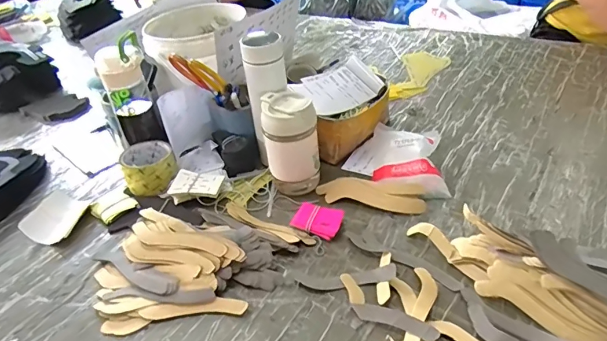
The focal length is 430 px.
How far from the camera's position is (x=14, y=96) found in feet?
3.504

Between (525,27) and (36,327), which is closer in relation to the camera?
(36,327)

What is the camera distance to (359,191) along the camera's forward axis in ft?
2.218

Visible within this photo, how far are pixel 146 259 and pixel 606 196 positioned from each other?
672 millimetres

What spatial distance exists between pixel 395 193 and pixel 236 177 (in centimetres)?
26.7

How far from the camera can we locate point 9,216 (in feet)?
2.374

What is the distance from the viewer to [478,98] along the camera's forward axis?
2.902 ft

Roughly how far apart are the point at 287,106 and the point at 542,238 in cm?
37.0

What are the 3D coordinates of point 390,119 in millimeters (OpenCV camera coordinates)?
(175, -102, 856)

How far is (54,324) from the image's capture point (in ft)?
1.775

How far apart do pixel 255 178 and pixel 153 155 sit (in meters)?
0.196

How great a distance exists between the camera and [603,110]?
79.9 centimetres

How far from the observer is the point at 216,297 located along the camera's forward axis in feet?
1.760

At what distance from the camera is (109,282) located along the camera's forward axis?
582 mm

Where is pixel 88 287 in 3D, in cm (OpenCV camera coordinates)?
(-29.3, 16.0, 58.1)

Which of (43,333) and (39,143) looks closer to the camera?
(43,333)

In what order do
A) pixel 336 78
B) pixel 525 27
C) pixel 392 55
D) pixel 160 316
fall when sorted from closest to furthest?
1. pixel 160 316
2. pixel 336 78
3. pixel 392 55
4. pixel 525 27

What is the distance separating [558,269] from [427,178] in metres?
0.236

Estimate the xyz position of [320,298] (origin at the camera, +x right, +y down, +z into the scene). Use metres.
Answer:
(0.021, 0.161, 0.533)

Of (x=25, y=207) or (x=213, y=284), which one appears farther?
(x=25, y=207)

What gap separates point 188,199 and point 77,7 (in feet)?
3.260

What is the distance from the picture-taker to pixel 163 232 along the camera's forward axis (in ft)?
1.958

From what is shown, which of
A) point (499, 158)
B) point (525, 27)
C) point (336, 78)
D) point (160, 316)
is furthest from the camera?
point (525, 27)
